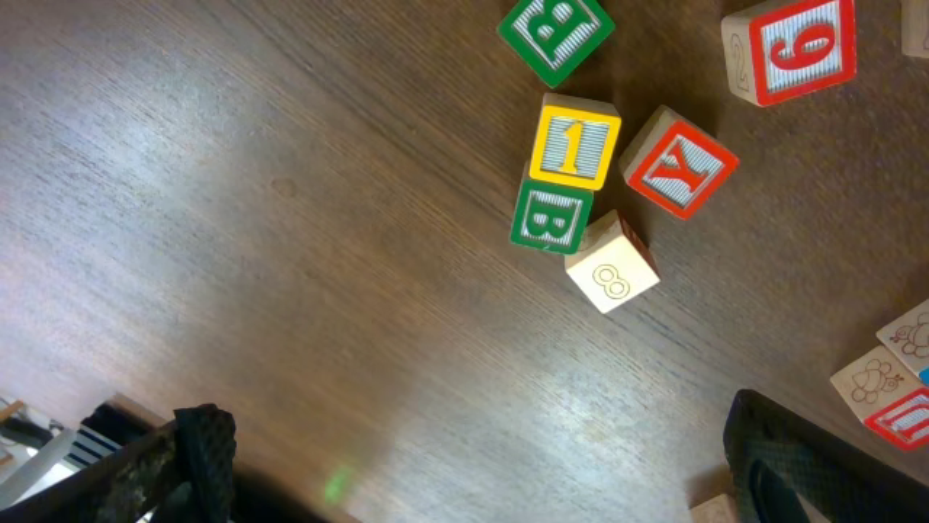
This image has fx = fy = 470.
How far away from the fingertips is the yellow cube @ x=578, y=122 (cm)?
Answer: 12.8 cm
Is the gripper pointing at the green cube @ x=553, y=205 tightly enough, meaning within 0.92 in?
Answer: no
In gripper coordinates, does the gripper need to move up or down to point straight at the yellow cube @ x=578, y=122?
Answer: up
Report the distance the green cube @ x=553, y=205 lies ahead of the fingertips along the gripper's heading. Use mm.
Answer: 116 mm
